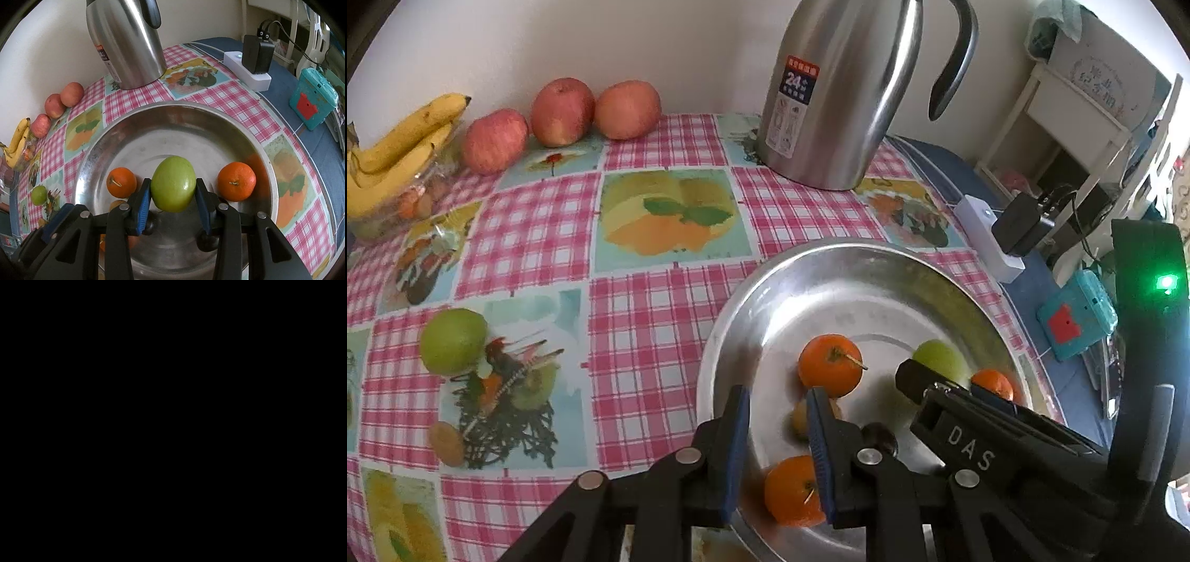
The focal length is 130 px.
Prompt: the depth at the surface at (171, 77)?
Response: Around 23.9 centimeters

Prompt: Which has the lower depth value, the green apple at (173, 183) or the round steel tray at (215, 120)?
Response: The green apple

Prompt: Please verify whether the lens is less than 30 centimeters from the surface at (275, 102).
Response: Yes

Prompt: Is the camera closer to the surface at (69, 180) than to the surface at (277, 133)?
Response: No

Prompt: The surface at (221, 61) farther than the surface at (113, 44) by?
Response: Around 8.6 centimeters

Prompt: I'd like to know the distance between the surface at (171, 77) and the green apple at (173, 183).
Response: Around 22.0 centimeters

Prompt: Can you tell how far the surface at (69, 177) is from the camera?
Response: Around 18.2 centimeters

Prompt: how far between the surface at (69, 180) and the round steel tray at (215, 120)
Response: Around 25.2 centimeters

